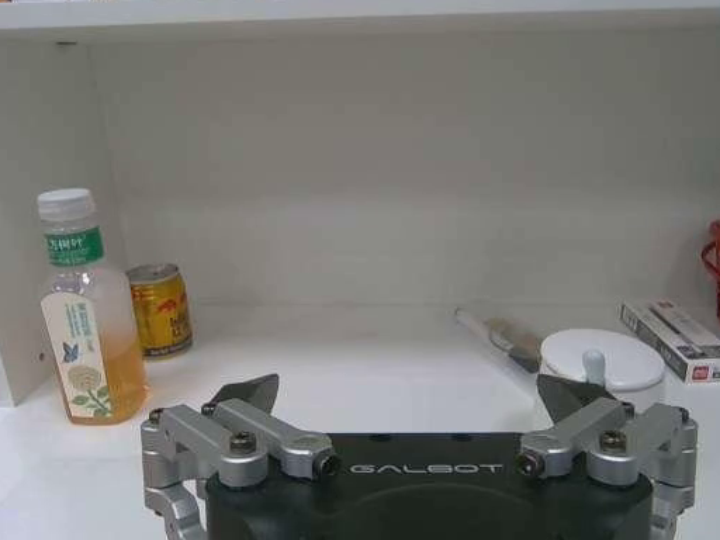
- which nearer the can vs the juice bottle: The juice bottle.
